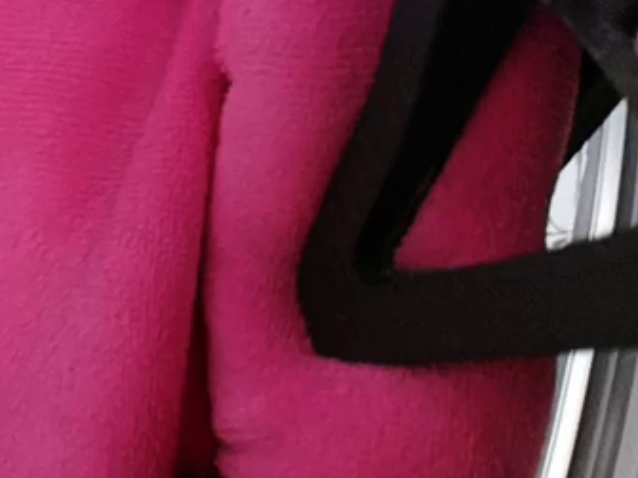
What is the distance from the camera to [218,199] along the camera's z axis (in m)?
0.091

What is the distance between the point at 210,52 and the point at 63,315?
0.045 metres

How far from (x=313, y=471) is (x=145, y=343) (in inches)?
1.16

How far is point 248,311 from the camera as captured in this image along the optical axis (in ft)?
0.288

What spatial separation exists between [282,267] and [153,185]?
0.077ft

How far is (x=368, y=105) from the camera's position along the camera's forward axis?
7.3cm

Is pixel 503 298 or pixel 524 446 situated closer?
pixel 503 298

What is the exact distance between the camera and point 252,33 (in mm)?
82

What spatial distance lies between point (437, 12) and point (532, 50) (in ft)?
0.050

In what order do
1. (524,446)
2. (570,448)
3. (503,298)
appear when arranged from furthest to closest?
(570,448) → (524,446) → (503,298)

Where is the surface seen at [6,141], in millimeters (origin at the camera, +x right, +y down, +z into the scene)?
(-48, -14, 91)

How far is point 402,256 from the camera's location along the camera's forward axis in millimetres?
77

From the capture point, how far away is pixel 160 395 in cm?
9.1

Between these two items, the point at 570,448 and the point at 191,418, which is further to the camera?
the point at 570,448

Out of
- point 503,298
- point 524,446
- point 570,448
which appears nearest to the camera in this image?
point 503,298

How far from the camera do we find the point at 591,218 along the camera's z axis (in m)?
0.182

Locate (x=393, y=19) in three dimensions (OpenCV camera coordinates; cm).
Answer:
(0.8, -2.4, 6.7)

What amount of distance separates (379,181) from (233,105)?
0.088ft

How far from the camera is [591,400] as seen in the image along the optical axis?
18.5 cm

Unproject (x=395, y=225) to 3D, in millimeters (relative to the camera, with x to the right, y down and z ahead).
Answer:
(9, -2, 77)

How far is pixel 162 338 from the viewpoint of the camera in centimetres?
9.1
